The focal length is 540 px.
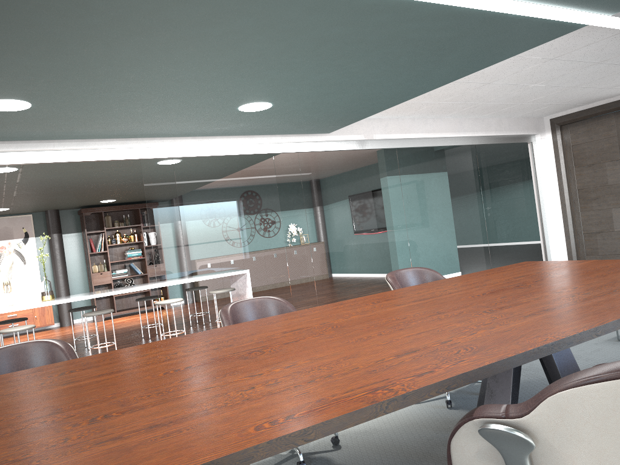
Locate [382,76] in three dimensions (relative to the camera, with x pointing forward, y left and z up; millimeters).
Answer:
(3552, -479, 1032)

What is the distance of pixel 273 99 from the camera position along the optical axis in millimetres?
3777

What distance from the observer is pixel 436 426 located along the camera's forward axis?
2760mm

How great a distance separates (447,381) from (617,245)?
6.41m

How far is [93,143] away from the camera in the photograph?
4297 millimetres

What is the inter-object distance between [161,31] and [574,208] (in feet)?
20.5

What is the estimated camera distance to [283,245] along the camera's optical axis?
5.20 meters

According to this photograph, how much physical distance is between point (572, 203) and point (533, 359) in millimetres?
6400

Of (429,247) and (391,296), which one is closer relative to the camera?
(391,296)

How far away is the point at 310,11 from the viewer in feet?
7.72

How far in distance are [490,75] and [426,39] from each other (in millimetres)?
1896

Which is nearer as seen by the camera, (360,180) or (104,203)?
(360,180)

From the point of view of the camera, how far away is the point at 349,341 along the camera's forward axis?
1752 millimetres

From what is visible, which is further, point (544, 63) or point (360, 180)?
point (360, 180)

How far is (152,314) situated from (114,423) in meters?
8.54

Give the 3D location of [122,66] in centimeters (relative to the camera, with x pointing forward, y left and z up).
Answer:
(273, 95, 84)

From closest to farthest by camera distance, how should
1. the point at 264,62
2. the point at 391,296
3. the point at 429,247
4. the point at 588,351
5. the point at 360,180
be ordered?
the point at 391,296 → the point at 264,62 → the point at 588,351 → the point at 360,180 → the point at 429,247

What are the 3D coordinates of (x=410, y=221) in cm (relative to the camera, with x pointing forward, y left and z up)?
(603, -113, 13)

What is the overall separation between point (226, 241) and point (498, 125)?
3896mm

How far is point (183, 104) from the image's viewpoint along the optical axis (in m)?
3.59

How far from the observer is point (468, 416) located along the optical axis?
3.94 ft

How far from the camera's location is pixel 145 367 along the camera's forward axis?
1755 millimetres

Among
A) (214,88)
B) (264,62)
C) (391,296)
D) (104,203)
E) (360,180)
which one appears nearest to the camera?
(391,296)
